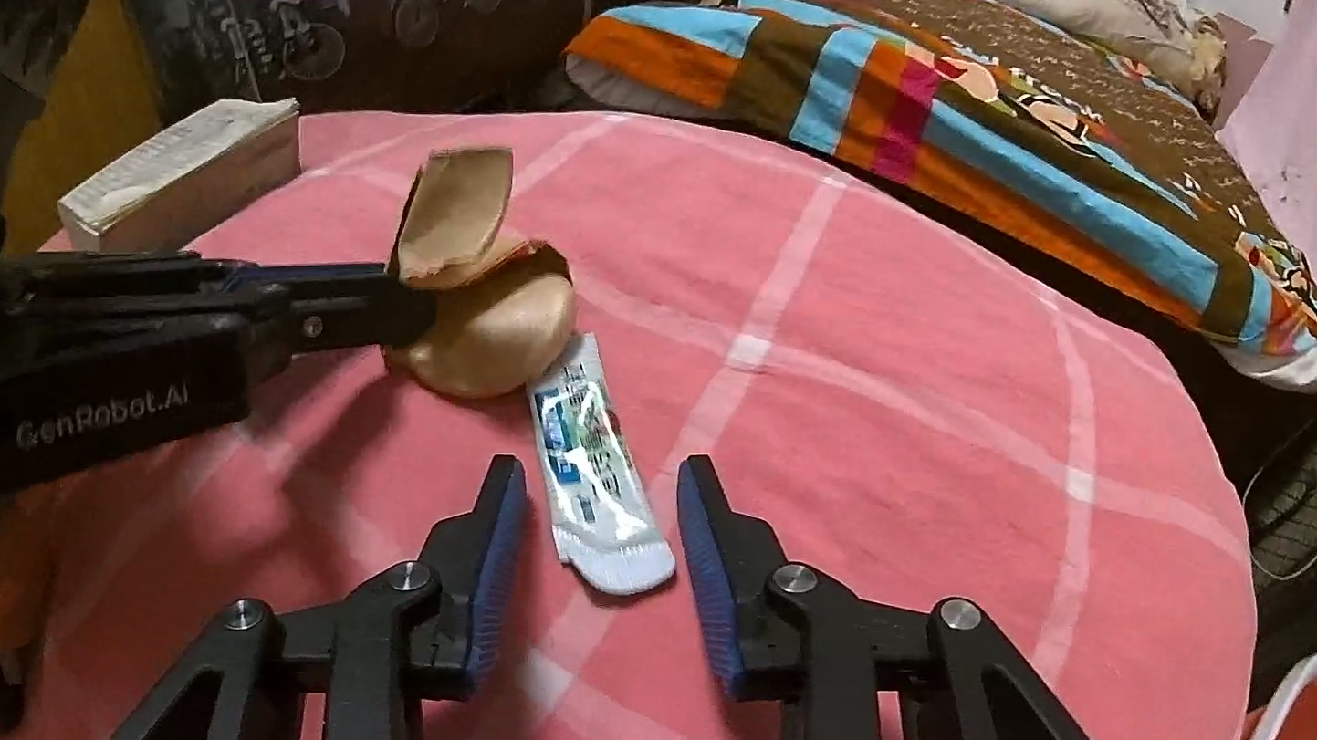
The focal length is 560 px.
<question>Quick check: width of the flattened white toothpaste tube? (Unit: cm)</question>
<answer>2.1 centimeters.</answer>
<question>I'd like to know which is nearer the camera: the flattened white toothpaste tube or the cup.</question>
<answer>The flattened white toothpaste tube.</answer>
